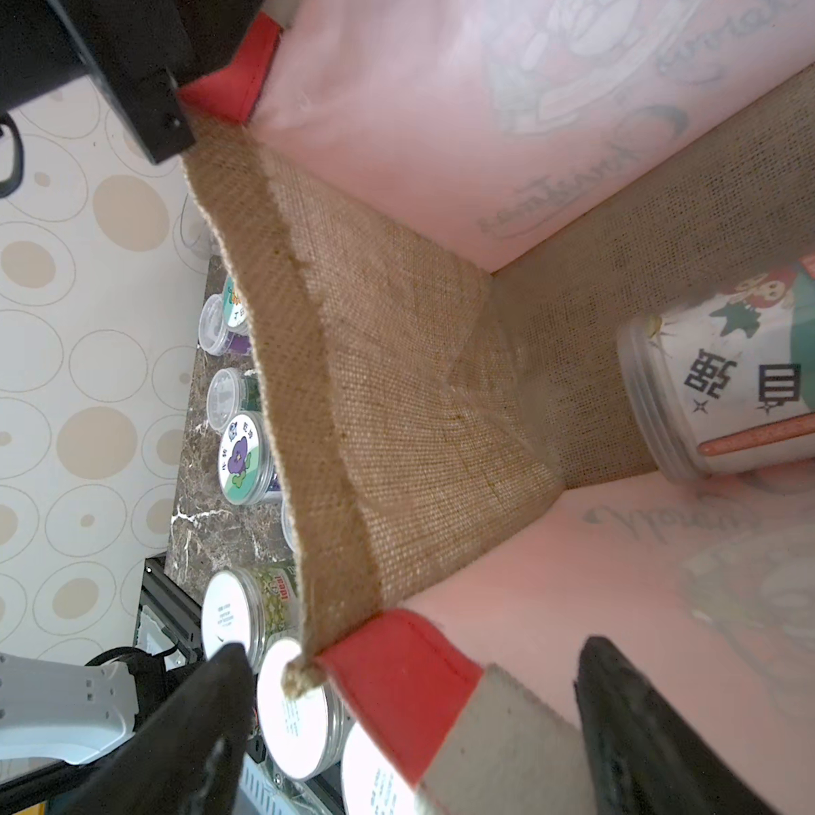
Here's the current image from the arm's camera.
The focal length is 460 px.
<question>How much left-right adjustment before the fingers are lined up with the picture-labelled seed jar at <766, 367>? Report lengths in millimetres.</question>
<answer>Right 139 mm</answer>
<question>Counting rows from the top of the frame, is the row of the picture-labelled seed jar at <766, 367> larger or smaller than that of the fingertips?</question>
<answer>Smaller</answer>
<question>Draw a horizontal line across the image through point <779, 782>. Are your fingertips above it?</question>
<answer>Yes</answer>
